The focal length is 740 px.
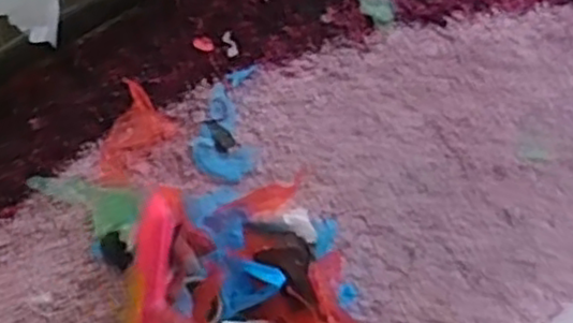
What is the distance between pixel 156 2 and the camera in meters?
1.36

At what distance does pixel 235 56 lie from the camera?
1.37 metres

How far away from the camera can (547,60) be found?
1.51m

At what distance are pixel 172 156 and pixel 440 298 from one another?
0.51 meters

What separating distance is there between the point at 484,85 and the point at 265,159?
1.444 feet

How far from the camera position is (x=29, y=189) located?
47.03 inches

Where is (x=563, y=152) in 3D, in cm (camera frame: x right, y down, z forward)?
(48.1, -1.8, 144.7)

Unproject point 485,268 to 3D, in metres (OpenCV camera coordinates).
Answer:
(0.327, 0.181, 1.357)

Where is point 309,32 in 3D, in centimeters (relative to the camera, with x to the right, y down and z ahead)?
(3.9, -24.3, 141.8)

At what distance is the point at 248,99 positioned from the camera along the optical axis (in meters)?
1.35

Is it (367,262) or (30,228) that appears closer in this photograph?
(30,228)

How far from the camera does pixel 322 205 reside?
51.95 inches

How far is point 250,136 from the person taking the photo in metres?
1.33

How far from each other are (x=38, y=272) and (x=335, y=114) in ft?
1.97

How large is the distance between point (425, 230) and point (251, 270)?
1.122 feet

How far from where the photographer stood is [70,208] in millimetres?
1209

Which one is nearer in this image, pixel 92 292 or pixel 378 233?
pixel 92 292

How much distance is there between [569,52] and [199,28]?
70.1cm

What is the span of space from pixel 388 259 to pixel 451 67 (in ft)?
1.29

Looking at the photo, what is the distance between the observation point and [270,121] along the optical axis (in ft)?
4.43

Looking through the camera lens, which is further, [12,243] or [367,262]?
[367,262]
